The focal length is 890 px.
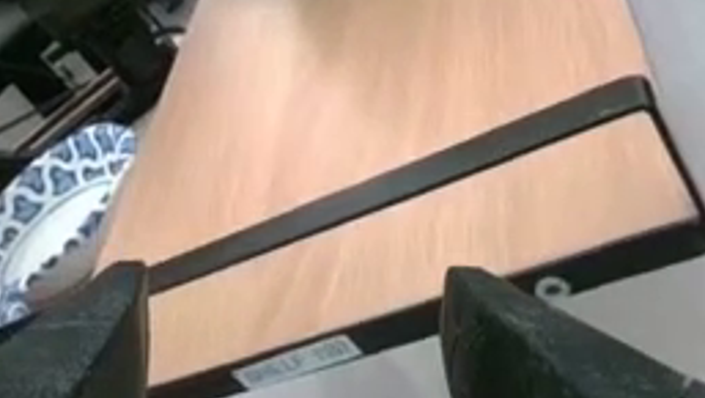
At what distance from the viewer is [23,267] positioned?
2.293 feet

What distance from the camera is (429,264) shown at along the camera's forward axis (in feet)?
0.807

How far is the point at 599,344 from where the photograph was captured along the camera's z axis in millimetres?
88

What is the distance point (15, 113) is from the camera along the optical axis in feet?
3.714

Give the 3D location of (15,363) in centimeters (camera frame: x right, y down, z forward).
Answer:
(-3.0, 1.5, 7.7)

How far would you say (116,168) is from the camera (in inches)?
28.98

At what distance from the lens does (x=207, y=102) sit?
1.304ft

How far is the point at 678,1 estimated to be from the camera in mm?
559

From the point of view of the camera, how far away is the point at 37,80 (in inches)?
44.39

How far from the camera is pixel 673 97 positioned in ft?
1.639
